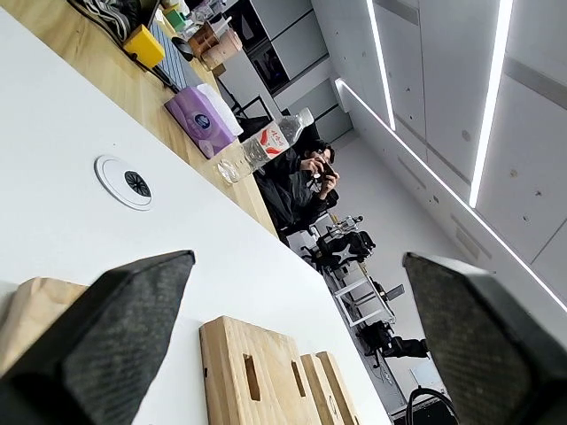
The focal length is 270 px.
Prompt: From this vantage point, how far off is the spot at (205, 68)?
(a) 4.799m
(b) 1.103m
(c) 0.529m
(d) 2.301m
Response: (b)

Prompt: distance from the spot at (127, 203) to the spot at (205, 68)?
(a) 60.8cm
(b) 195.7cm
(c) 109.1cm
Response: (c)

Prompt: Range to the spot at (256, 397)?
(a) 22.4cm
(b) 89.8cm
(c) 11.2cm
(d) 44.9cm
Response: (a)

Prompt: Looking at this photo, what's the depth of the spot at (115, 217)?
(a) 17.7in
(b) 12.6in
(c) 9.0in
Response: (c)

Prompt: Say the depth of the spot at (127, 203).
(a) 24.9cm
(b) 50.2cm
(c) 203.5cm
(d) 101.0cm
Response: (a)

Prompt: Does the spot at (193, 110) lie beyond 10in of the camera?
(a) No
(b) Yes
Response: (b)

